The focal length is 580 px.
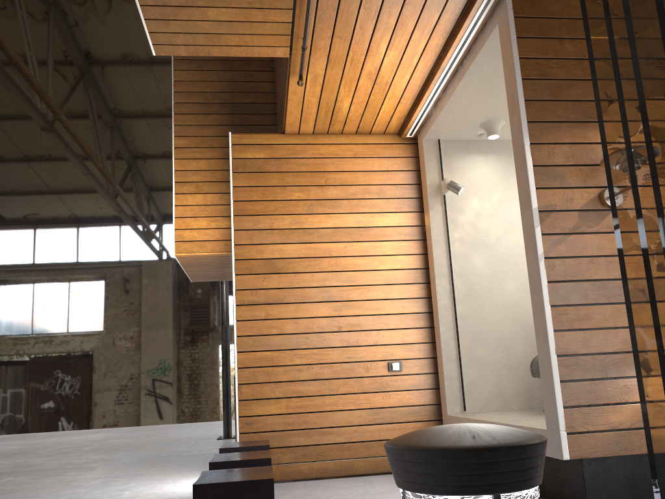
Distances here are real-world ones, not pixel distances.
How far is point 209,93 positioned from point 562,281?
4.80 m

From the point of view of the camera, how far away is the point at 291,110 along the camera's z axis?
15.9 ft

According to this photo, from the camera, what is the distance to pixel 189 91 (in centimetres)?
653

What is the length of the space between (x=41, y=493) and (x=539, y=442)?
5154 millimetres

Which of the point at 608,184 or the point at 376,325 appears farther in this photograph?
the point at 376,325

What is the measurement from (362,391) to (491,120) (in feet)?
8.44

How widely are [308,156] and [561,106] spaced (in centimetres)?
248

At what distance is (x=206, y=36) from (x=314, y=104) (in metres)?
1.21

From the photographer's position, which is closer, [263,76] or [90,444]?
[263,76]

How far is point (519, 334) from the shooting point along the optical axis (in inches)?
197

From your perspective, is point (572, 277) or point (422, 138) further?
point (422, 138)

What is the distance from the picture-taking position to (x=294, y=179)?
5229 millimetres

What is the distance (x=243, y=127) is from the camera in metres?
6.51

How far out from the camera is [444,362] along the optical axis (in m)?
4.89

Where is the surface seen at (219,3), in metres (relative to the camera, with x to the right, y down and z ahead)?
(-0.68, -1.65, 3.46)

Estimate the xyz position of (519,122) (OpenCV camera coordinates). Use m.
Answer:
(1.08, -0.90, 3.33)

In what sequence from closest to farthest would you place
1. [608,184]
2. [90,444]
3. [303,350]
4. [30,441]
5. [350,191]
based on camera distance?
[608,184] < [303,350] < [350,191] < [90,444] < [30,441]

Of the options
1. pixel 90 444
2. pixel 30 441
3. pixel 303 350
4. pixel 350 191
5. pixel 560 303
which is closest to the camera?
pixel 560 303

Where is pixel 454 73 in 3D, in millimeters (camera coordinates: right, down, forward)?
(908, -1530, 4291)

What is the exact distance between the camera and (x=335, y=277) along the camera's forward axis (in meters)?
5.10

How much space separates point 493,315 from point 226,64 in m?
4.15

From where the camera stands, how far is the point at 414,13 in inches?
144

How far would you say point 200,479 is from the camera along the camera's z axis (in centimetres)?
262
